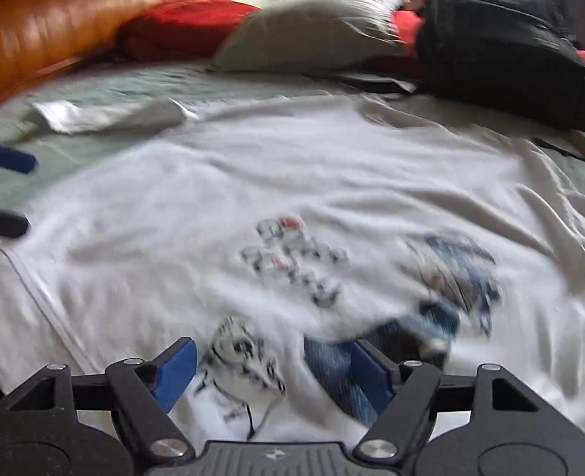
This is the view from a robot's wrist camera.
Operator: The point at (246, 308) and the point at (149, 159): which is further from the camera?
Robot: The point at (149, 159).
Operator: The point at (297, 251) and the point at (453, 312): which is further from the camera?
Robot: The point at (297, 251).
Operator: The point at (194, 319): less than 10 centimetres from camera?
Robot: No.
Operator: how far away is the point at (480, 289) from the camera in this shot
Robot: 19 centimetres.
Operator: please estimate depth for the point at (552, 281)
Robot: 19 centimetres.
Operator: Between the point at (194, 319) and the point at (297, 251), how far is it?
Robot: 7 centimetres.
